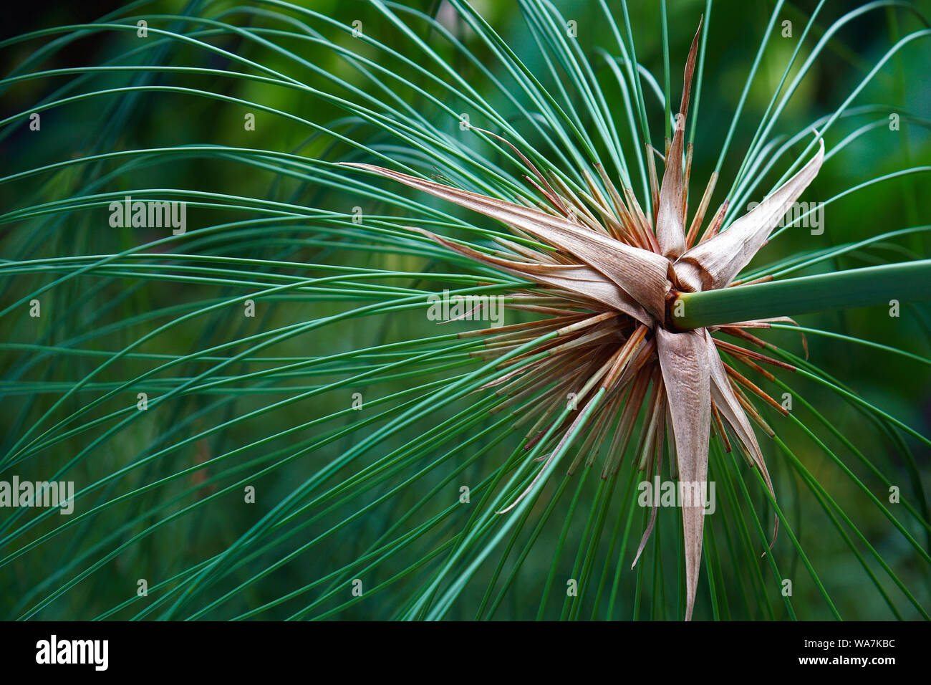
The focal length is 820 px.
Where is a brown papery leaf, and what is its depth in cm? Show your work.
Position in the image: (564, 238)
Edge pixels: (341, 162), (667, 285)
Apparent size = sqrt((667 - 341)**2 + (285 - 162)**2) = 348 px
Actual size ~ 10.0 cm
Distance from the camera = focal length * actual size / apparent size = 820 * 10.0 / 348 = 23.6 cm
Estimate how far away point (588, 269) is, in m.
0.239
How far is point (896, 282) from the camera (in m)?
0.193
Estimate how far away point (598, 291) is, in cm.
23.7
